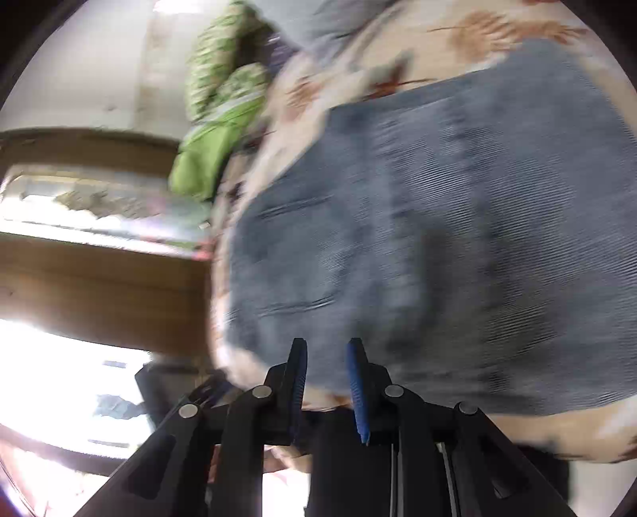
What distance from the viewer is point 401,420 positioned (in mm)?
63

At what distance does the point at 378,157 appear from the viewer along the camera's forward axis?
0.537 feet

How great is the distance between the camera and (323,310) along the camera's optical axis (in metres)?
0.18

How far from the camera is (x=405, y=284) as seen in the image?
13.2 cm

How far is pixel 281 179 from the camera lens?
0.25 meters

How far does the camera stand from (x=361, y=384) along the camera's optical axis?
8.4 centimetres

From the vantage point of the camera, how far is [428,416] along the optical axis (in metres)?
0.07

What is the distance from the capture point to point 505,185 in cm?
8.9

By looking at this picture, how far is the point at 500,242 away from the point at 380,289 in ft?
0.25

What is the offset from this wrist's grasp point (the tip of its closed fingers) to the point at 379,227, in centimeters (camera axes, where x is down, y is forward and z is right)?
(-7.1, 2.5, 3.6)

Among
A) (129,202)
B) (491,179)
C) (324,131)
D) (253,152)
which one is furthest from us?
(129,202)

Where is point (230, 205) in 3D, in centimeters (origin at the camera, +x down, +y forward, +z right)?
(-18.8, 56.3, -23.2)

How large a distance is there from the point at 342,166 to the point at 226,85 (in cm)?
53.7

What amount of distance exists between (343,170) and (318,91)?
0.25 m

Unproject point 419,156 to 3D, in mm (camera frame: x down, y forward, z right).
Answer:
(-81, 136, 63)

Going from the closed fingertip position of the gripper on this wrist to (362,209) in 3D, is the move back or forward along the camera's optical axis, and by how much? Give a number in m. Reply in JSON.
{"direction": "forward", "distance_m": 0.041}

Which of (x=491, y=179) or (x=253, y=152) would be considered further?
(x=253, y=152)

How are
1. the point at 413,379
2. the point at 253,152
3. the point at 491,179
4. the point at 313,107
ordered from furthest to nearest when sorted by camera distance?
the point at 253,152 → the point at 313,107 → the point at 413,379 → the point at 491,179

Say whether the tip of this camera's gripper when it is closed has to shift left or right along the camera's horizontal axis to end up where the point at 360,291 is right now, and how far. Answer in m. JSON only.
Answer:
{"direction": "right", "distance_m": 0.023}

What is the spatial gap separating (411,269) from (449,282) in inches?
0.98

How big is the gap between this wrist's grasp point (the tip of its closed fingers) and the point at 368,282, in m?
0.05

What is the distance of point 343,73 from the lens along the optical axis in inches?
10.32

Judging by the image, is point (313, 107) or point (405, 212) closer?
point (405, 212)

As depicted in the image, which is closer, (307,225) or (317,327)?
(317,327)

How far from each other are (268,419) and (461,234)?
0.389ft

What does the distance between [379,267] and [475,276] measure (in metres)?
0.06

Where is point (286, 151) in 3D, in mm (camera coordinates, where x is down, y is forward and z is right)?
(-206, 350, -58)
